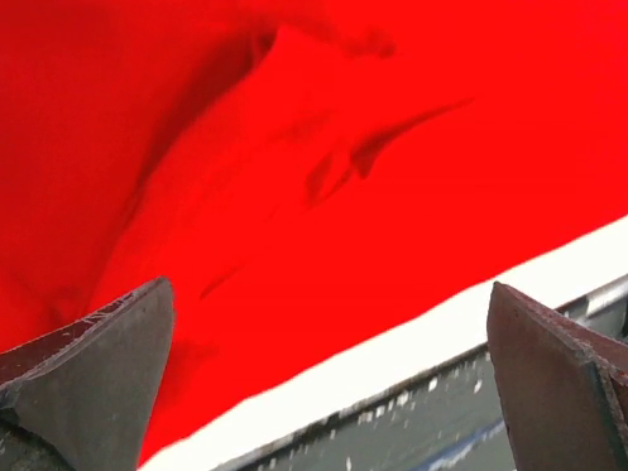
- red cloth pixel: (320,111)
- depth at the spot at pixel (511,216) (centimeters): 32.1
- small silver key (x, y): no small silver key in this image
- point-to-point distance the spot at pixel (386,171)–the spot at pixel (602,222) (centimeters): 20.0
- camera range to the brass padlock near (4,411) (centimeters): not in this picture
